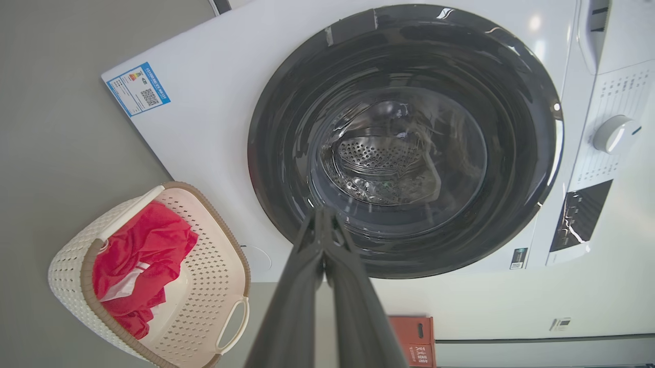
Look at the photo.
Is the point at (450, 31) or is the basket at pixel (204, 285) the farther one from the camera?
basket at pixel (204, 285)
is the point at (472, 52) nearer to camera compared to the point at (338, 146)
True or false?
True
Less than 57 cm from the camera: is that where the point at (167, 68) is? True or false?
True
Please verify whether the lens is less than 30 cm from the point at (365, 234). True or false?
False
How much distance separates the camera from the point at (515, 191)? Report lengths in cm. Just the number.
42.0
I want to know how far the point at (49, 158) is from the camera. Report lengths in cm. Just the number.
36.1
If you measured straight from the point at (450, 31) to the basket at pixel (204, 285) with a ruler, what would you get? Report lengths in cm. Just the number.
64.5
